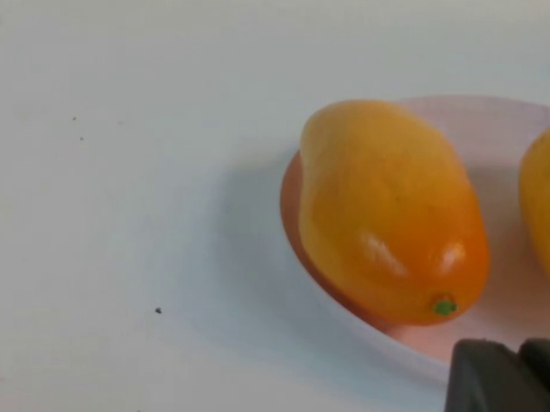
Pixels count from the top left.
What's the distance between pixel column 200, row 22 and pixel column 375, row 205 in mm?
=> 279
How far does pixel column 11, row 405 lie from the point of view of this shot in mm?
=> 248
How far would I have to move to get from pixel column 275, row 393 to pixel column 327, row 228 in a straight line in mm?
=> 62
